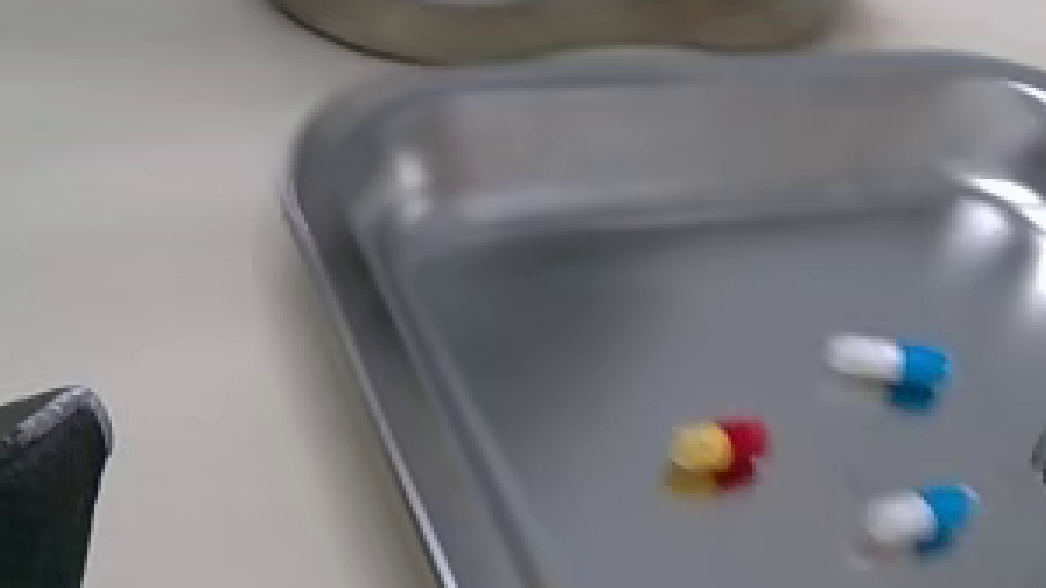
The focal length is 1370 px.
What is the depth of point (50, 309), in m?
0.25
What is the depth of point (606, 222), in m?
0.29
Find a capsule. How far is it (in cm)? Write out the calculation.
Pixel: (921, 519)
Edges: (865, 521), (967, 521)
Apparent size = 967 - 865 = 102 px
Actual size ≈ 1.8 cm
Depth = focal length * actual size / apparent size = 1370 * 1.8 / 102 = 24.2 cm
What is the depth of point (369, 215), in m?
0.25
